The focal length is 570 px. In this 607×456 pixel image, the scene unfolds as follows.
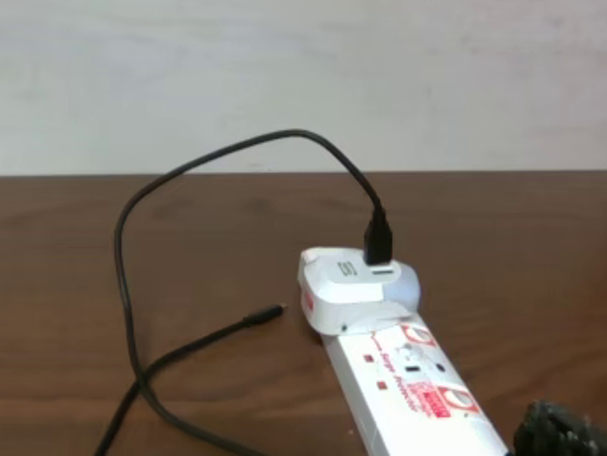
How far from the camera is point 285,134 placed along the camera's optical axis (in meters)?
0.603

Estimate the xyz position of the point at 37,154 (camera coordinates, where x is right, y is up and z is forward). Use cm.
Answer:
(-27.3, 7.7, 55.8)

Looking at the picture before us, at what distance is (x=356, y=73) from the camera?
60.0cm

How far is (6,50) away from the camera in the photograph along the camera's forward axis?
506mm

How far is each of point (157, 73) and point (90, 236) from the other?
0.594ft

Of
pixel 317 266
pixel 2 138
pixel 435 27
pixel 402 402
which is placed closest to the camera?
pixel 402 402

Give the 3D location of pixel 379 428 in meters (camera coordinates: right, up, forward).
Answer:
(0.037, -0.101, 0.291)

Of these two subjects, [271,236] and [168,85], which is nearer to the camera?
[271,236]

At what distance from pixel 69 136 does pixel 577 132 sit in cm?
55.4

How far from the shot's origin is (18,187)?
0.545 m

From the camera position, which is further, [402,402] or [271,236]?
[271,236]

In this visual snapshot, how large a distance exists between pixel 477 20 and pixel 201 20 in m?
0.274

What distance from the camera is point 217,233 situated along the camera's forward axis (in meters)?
0.495

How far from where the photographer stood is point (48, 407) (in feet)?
0.996

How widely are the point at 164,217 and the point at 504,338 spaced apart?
296mm

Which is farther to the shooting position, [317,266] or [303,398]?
[317,266]

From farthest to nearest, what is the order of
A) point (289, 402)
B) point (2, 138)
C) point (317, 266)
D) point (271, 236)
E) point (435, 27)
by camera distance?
point (435, 27), point (2, 138), point (271, 236), point (317, 266), point (289, 402)

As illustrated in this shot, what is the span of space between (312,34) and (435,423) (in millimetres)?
403

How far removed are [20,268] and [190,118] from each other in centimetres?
23.9

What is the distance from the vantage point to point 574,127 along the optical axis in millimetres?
685

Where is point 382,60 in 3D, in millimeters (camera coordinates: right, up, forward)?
(77, 168, 601)

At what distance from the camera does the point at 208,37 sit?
1.799ft

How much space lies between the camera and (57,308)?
1.251ft
